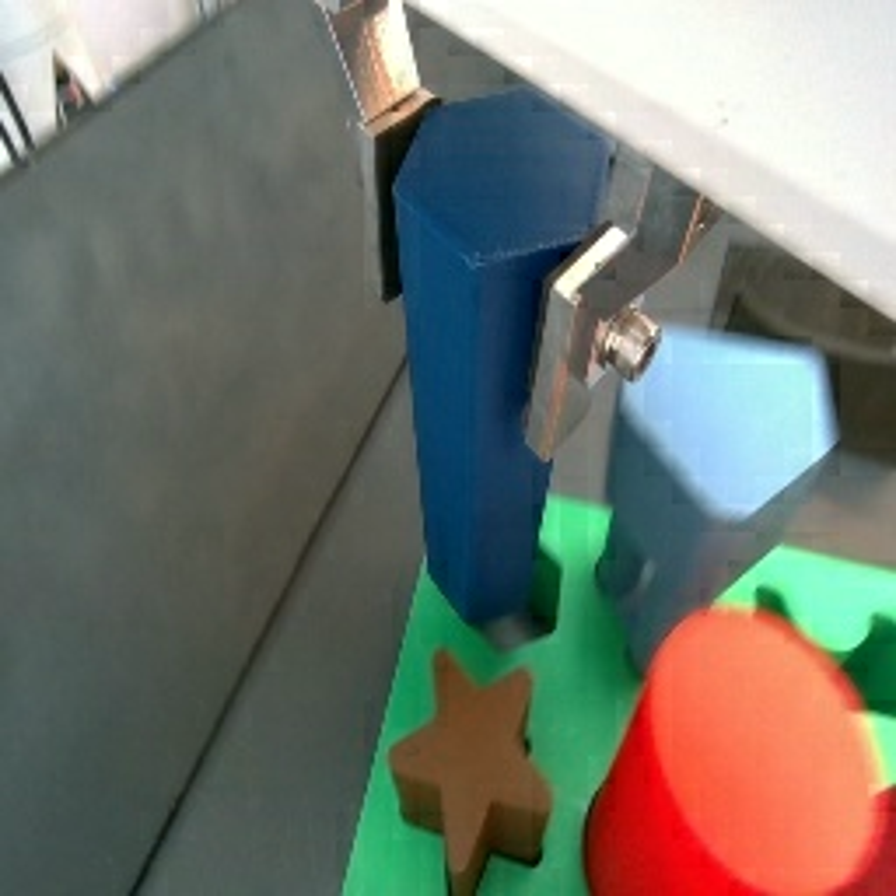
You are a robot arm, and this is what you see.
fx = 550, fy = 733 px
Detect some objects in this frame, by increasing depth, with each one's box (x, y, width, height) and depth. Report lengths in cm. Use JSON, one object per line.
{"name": "red cylinder", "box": [584, 609, 294, 287], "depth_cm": 12.4}
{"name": "light blue pentagonal prism", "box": [598, 326, 238, 346], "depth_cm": 17.1}
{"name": "brown star block", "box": [388, 651, 165, 245], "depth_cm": 17.4}
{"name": "green shape sorter board", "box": [343, 497, 553, 399], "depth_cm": 23.7}

